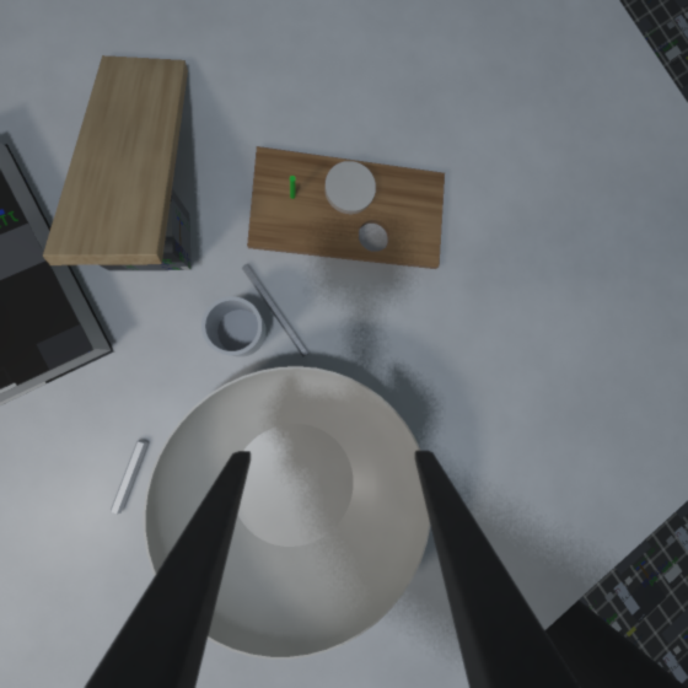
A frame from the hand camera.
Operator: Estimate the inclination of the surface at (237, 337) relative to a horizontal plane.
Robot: 0 deg
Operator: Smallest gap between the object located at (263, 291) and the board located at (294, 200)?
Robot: 13 mm
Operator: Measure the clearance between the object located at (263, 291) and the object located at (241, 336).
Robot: 9 mm
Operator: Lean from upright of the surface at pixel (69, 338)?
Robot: 90 deg
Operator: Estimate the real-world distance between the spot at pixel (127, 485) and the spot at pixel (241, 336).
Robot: 132 mm
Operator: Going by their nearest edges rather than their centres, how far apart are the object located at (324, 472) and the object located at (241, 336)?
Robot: 15 mm
